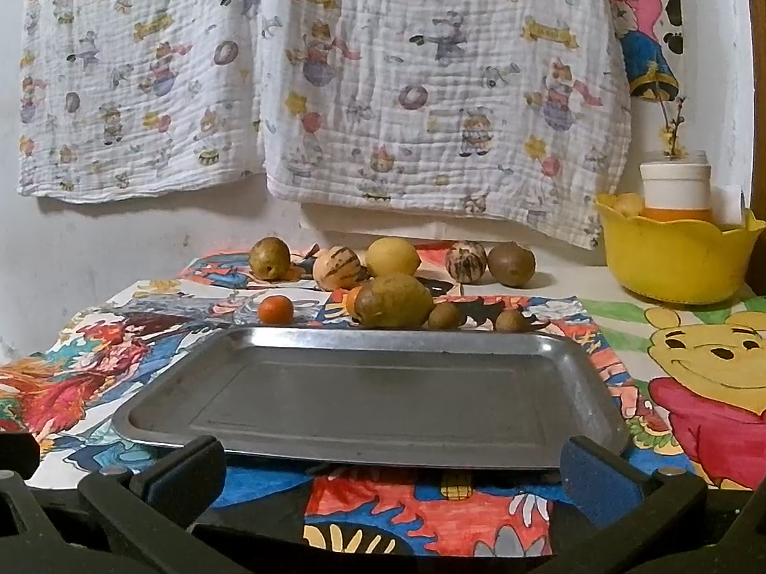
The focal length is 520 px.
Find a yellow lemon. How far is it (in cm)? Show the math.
Location: (392, 256)
Endpoints: (364, 258), (418, 255)
Span in the image = sqrt((418 - 364)^2 + (258 - 255)^2) = 54 px
True span ≈ 6.3 cm
Depth = focal length * true span / span in the image = 520 * 6.3 / 54 = 60.7 cm
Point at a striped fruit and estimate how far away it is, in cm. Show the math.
Location: (337, 268)
Endpoints: (313, 271), (361, 265)
Span in the image = sqrt((361 - 313)^2 + (271 - 265)^2) = 48 px
True span ≈ 5.4 cm
Depth = focal length * true span / span in the image = 520 * 5.4 / 48 = 58.5 cm
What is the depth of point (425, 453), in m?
0.259
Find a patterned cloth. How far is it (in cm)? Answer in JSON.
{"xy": [318, 19], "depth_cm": 57.4}
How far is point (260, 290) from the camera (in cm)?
58.5
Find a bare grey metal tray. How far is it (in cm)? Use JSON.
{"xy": [380, 393], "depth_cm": 36.0}
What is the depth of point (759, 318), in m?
0.443
